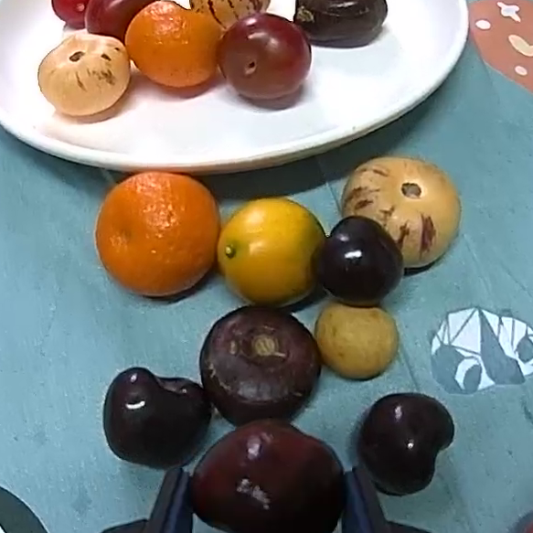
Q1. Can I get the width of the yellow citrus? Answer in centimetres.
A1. 3.3

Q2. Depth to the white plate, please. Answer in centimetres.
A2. 24.4

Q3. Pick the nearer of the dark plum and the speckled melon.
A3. dark plum

